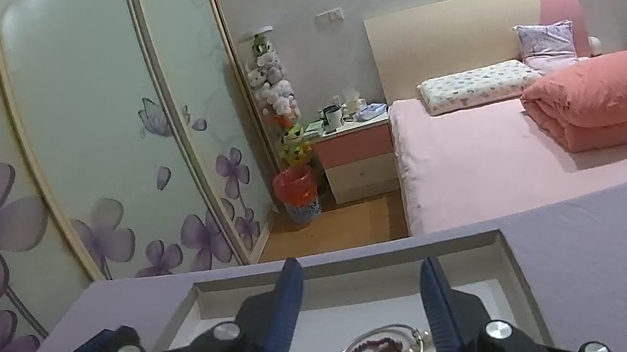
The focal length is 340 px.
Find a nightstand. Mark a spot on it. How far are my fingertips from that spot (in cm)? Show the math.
Where the fingertips would meet: at (364, 277), depth ≈ 12.9 cm
Nightstand: at (357, 161), depth ≈ 196.2 cm
Ahead = object depth − fingertip depth = 196.2 − 12.9 = 183.3 cm
Right of the fingertips ≈ -2.3 cm
Down from the fingertips ≈ -16.6 cm
Straight-line distance = √(ahead² + right² + down²) = √(183.3² + (-2.3)² + (-16.6)²) = 184.1 cm
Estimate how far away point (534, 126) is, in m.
1.240
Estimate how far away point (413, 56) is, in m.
1.954
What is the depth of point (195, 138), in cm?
149.1
